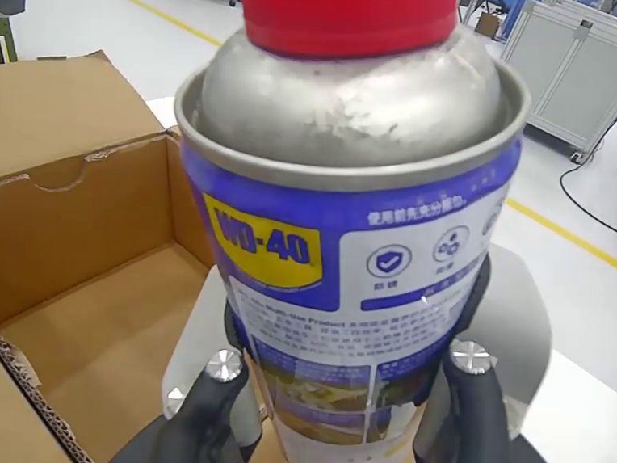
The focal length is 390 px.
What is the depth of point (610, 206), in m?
2.537
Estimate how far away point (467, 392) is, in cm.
8.0
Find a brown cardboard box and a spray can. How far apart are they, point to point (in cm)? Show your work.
Brown cardboard box: pixel (50, 241), depth ≈ 37.5 cm
Spray can: pixel (351, 146), depth ≈ 5.7 cm
Offset across the image ≈ 28.3 cm
Depth offset = 37.5 − 5.7 = 31.8 cm
Straight-line distance = √(offset across the image² + depth offset²) = √(28.3² + 31.8²) = 42.6 cm
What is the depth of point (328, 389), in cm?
9.2
